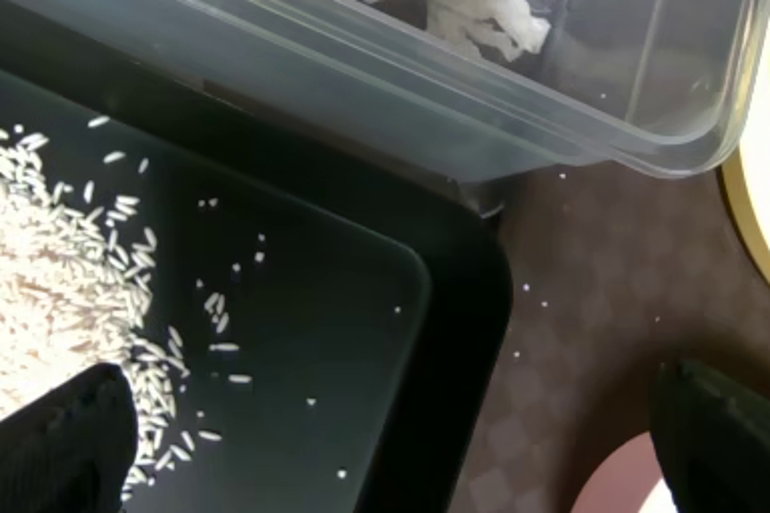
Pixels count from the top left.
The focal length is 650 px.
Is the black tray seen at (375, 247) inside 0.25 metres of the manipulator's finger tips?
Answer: yes
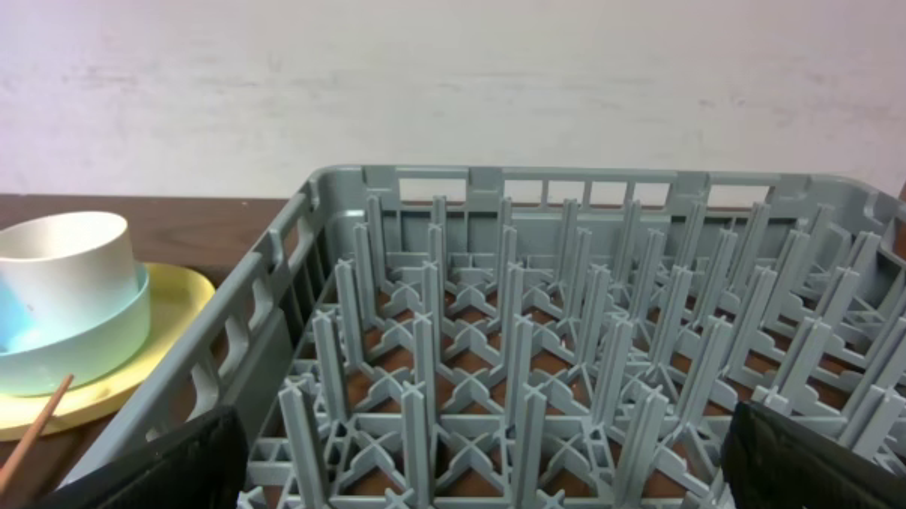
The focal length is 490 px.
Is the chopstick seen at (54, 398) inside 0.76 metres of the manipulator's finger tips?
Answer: yes
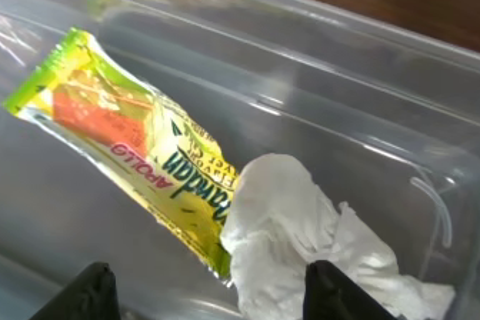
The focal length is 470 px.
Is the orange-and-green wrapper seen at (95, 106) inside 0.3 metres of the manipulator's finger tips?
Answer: yes
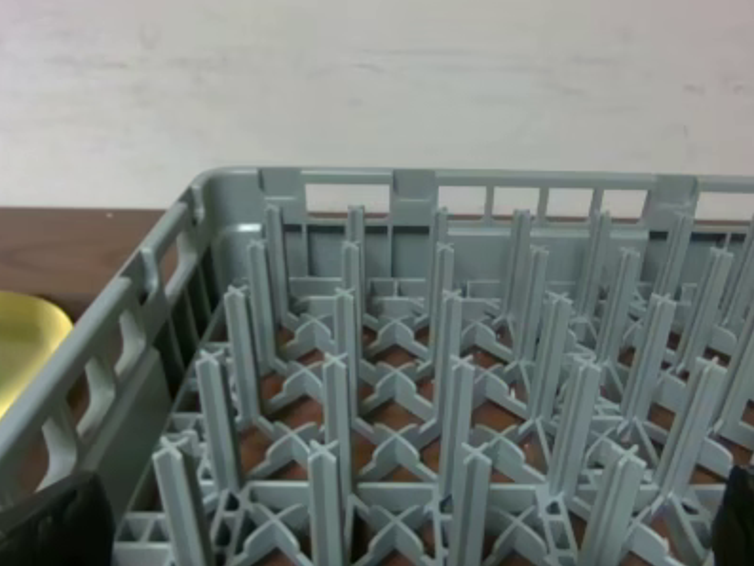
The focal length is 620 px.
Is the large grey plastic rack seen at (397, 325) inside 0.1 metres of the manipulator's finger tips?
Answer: no
